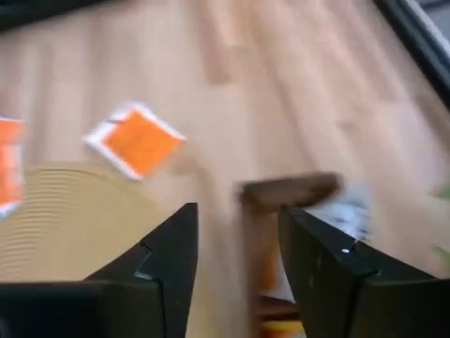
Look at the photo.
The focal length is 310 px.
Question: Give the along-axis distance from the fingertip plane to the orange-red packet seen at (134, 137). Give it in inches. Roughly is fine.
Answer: Approx. 9 inches

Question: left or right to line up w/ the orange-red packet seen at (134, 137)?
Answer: Left

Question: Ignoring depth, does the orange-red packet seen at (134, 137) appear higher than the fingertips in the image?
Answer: Yes

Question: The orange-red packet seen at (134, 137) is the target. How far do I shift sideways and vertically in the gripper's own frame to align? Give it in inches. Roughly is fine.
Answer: Left by 4 inches, then down by 1 inch

